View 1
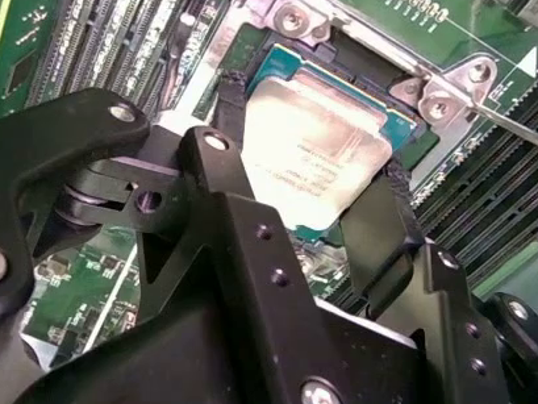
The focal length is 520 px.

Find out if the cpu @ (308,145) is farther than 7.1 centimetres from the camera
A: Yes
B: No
A
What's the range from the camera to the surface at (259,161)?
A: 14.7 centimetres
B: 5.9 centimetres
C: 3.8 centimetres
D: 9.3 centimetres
A
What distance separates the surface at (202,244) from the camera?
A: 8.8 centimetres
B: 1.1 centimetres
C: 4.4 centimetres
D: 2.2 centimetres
A
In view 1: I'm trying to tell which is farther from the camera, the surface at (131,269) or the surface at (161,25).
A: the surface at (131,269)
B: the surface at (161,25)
A
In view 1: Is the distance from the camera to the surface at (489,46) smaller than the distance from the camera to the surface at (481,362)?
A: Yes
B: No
B
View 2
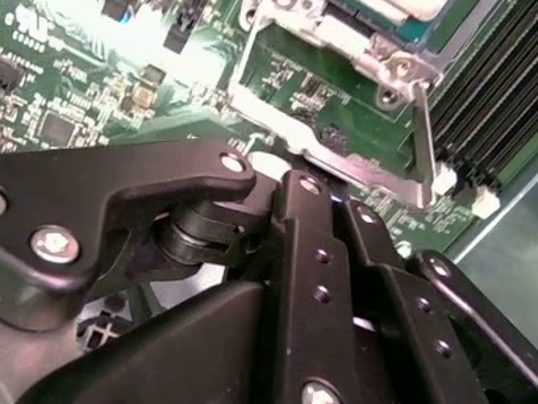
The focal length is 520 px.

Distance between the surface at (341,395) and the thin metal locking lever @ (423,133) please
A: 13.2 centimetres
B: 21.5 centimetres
A
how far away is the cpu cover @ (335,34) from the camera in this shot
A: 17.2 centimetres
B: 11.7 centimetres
A
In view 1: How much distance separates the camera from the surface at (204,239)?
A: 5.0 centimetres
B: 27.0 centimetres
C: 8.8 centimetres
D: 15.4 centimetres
C
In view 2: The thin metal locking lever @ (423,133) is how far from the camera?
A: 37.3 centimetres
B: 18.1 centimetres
B
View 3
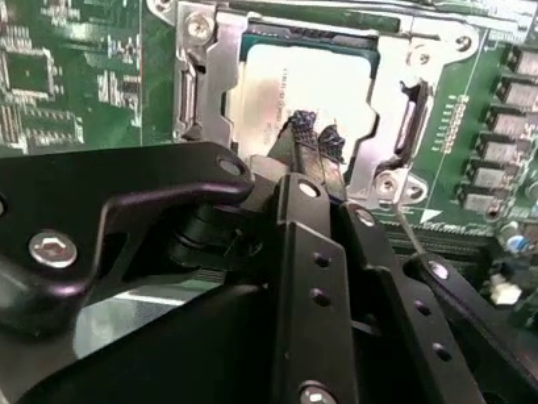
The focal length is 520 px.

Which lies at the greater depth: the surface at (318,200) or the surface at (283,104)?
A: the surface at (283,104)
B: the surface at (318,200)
A
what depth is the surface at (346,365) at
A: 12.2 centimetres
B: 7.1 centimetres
B
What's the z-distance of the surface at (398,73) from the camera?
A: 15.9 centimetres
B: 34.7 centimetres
A
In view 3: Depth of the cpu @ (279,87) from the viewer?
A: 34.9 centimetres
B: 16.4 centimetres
B
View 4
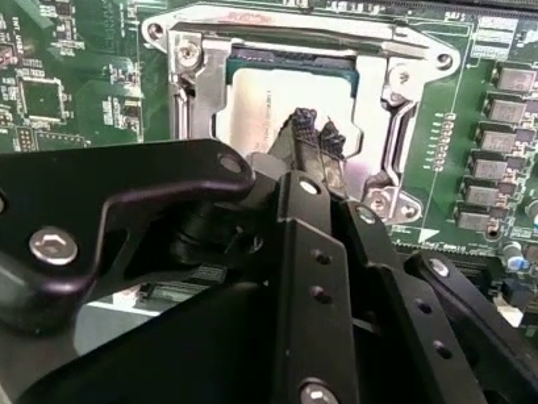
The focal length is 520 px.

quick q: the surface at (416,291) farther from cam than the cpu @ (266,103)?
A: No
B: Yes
A
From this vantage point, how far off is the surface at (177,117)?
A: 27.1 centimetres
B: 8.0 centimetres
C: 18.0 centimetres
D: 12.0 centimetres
C
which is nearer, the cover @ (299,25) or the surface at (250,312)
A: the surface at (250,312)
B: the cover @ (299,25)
A
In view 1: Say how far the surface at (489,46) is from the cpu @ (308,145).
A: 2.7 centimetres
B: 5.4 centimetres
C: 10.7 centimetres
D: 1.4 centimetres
B
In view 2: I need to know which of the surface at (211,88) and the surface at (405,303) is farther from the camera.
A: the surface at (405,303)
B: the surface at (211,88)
B
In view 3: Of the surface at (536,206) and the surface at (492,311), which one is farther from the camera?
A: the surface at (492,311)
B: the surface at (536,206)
B
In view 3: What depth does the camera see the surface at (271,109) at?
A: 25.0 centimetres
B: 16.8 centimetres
B
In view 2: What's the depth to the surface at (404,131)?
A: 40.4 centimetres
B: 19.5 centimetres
B
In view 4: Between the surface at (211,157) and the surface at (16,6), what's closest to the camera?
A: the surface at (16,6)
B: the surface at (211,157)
B
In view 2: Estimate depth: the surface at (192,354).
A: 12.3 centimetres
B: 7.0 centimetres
B
